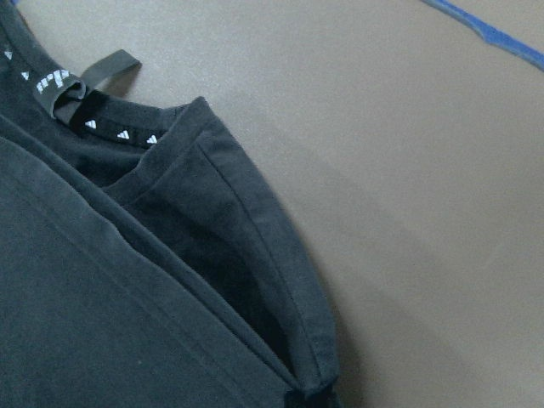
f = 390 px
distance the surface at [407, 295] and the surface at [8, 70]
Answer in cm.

About 26.7 centimetres.

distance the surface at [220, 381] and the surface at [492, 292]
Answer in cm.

About 13.4 centimetres.

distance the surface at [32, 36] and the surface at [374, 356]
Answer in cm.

About 27.0 centimetres.

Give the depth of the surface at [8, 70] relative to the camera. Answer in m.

About 0.242 metres.

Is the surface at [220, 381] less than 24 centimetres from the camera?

Yes.

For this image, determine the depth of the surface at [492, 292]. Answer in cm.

About 18.5 centimetres.

